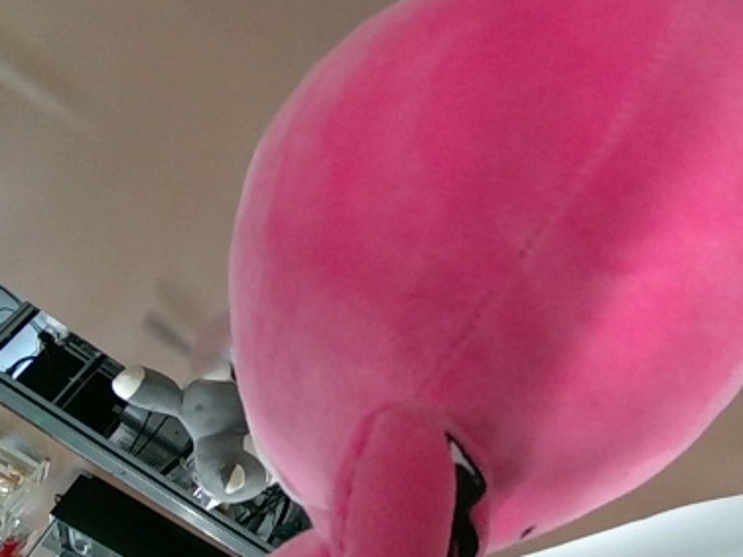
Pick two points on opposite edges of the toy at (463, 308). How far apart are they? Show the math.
Physical size ≈ 13.4 cm
Endpoints: (264, 134), (654, 475)
Size in the image = √((654 − 264)² + (475 − 134)²) = 518 px
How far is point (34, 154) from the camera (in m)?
0.92
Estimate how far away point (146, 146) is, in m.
0.81
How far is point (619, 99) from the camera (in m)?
0.18
